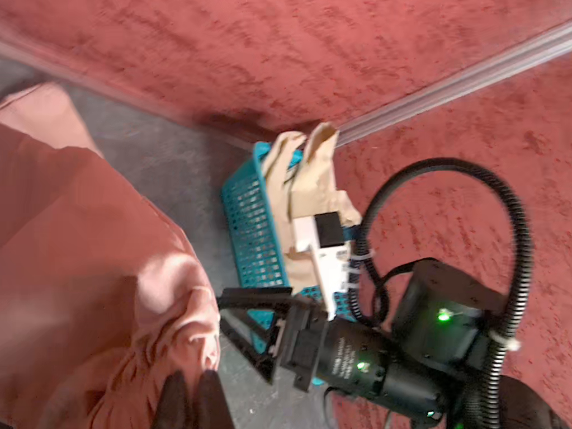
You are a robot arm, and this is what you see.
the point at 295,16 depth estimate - 20 inches
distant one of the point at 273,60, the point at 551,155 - the point at 551,155
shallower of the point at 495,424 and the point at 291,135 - the point at 495,424
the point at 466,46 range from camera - 28 inches
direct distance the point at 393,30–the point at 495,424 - 19 inches
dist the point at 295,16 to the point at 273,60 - 3 inches
